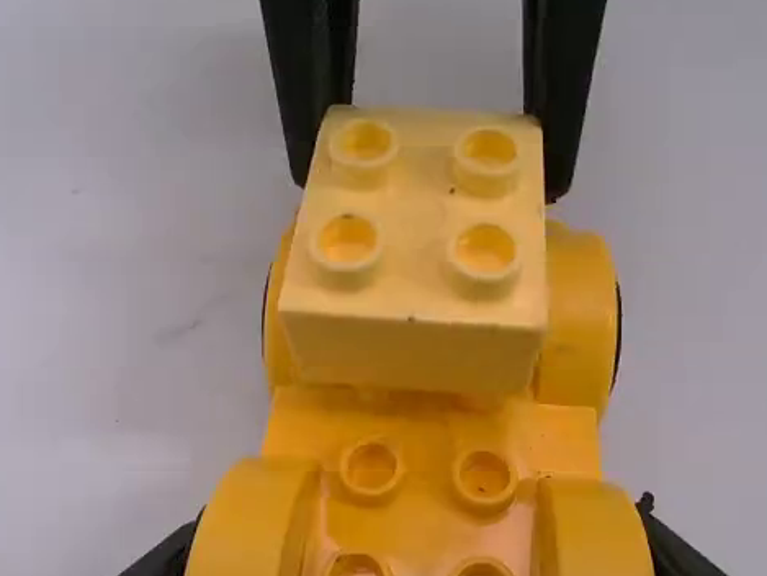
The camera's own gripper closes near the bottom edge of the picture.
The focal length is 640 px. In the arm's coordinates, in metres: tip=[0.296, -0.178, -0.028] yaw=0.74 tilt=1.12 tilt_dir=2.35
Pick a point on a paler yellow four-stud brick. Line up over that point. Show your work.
Paler yellow four-stud brick: at (416, 354)
Going straight down, the gripper lands at: (416, 552)
Error right in the picture ≈ 0.002 m
Error up in the picture ≈ 0.016 m
Picture right, in the arm's axes = (cos(yaw), sin(yaw)) = (cos(0.74), sin(0.74)) = (0.738, 0.674)
Picture up, in the arm's axes = (-sin(yaw), cos(yaw)) = (-0.674, 0.738)
Move = error right × picture right + error up × picture up = 0.002 × (0.738, 0.674) + 0.016 × (-0.674, 0.738) = (-0.009, 0.013) m
Target = tip + move = (0.296, -0.178) + (-0.009, 0.013) = (0.287, -0.165) m
Distance to move = √((-0.009)² + 0.013²) = 0.016 m
Lined up already (within 0.02 m)? 0.016 < 0.02, so yes
